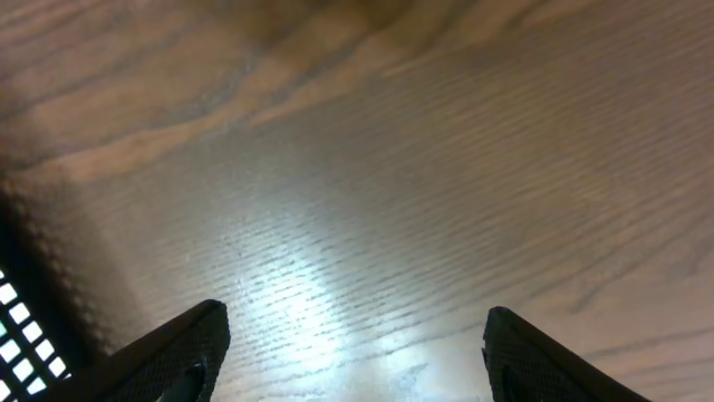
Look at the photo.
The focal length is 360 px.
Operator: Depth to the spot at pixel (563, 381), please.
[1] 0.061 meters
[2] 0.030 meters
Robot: 1
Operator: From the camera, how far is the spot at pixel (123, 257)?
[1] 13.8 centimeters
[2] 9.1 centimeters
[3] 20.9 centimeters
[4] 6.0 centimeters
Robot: 3
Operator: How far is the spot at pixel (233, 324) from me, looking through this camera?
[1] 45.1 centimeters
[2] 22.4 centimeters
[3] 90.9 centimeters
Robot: 2
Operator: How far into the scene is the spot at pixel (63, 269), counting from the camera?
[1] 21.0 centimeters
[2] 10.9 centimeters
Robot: 1
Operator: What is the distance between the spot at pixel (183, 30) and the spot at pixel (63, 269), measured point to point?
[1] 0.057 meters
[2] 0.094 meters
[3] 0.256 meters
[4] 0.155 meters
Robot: 4
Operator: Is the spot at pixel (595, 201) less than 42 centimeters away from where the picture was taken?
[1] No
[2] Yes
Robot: 2
